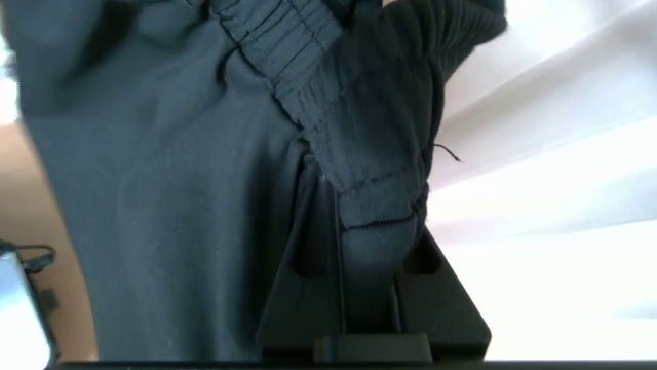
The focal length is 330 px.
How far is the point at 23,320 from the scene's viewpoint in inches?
24.60

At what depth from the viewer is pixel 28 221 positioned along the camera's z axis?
2.766 ft

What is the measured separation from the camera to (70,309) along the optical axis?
2.704 feet

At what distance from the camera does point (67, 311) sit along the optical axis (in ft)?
2.680
